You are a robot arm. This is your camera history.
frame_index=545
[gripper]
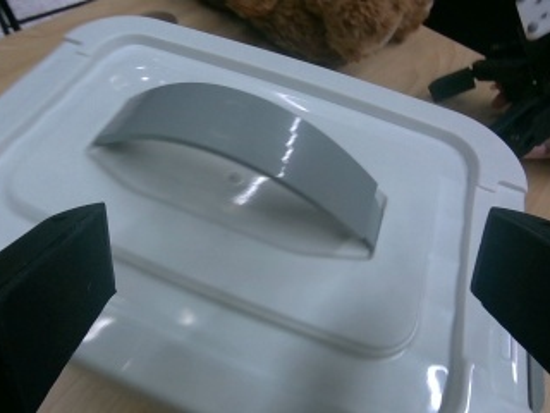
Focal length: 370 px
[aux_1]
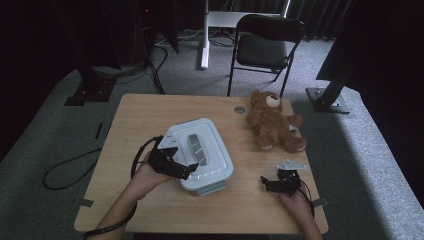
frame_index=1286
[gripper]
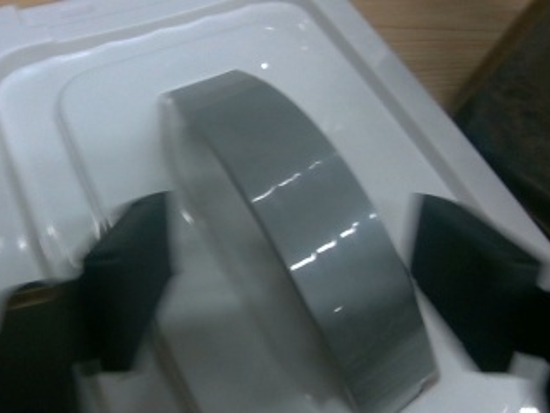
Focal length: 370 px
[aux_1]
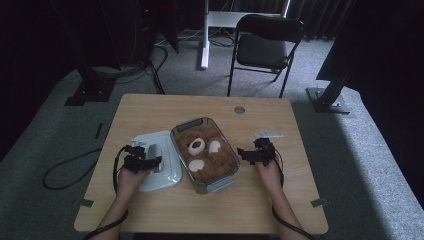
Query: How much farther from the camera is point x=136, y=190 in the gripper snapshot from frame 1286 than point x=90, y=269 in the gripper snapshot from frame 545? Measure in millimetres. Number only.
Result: 53
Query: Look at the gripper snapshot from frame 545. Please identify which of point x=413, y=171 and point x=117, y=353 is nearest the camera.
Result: point x=117, y=353
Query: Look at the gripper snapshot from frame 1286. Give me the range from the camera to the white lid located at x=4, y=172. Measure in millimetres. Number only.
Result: 121
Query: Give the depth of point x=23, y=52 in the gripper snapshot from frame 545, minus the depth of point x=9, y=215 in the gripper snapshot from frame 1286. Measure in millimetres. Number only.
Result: 269
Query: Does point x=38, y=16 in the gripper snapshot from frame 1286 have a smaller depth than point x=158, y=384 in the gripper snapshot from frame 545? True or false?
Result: False
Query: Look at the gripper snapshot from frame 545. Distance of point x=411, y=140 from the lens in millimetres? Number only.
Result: 221
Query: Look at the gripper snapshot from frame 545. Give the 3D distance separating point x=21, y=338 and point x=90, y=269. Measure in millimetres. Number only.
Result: 20
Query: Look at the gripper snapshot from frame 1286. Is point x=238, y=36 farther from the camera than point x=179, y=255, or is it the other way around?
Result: point x=238, y=36
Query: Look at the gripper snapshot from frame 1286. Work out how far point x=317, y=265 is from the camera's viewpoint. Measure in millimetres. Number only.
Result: 82
